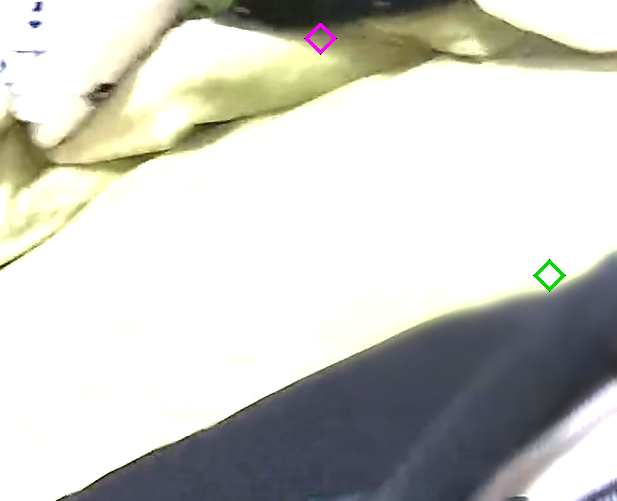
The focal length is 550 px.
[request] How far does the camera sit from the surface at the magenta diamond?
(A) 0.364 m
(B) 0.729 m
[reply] (A)
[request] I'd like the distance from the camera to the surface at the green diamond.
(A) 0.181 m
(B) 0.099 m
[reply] (A)
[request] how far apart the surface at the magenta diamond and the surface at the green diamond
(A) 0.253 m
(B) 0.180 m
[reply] (A)
